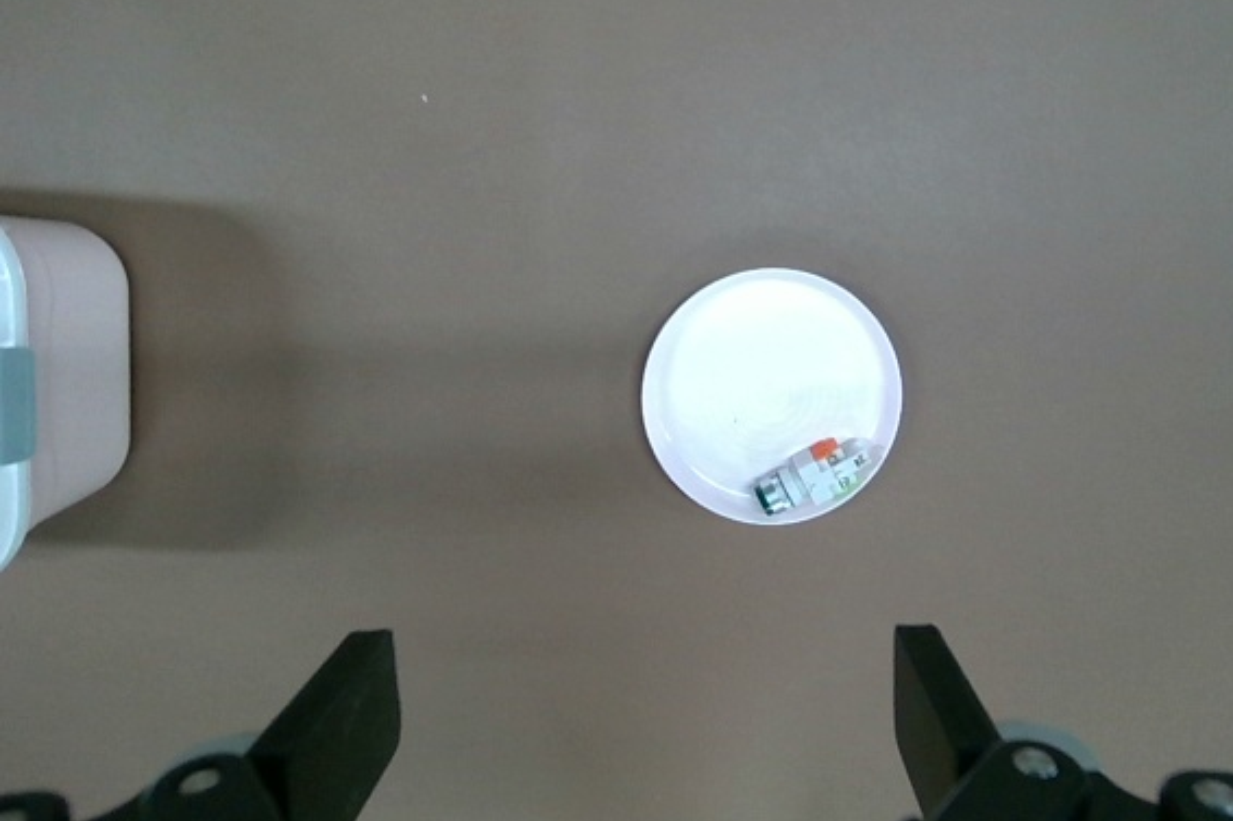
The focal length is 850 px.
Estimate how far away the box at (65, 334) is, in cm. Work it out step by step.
Real size ≈ 18.5 cm
Opposite edges: (65, 223), (65, 508)
Size in pixels = 508 - 223 = 285 px
Distance from the camera = focal length × real size / size in pixels = 850 × 18.5 / 285 = 55.2 cm
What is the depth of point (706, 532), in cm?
62.5
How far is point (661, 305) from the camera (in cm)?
60.6
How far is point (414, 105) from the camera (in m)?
0.588
